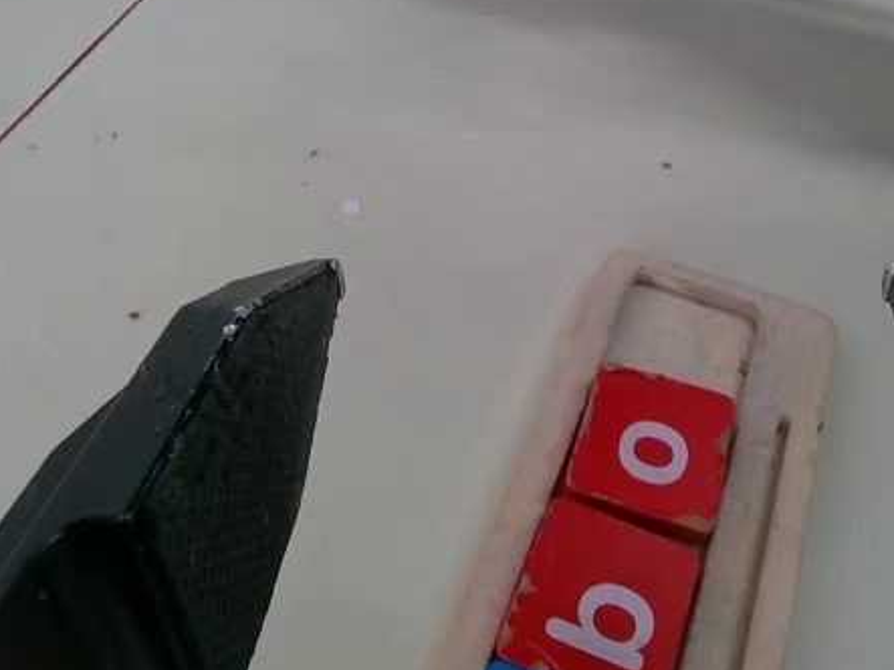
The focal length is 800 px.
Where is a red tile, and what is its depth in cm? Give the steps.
Location: (598, 612)
Edge pixels: (523, 574), (683, 639)
Apparent span = sqrt((683 - 523)^2 + (639 - 574)^2) = 173 px
Actual span: about 3.2 cm
Distance from the camera = focal length * actual span / apparent span = 800 * 3.2 / 173 = 14.8 cm
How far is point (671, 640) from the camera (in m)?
0.144
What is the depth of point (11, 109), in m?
0.229
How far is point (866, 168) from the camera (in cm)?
23.4
